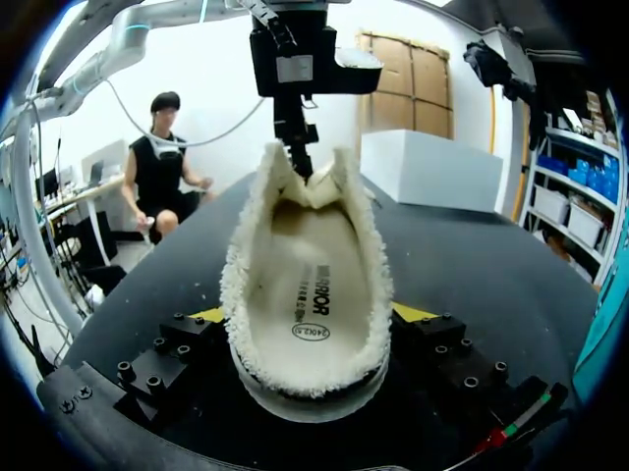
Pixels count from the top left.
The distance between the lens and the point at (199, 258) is 184 millimeters.
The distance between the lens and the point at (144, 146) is 816 millimeters.
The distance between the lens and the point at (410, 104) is 1223 millimeters.
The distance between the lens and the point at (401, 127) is 1292 millimeters.
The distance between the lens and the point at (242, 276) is 86 millimeters.
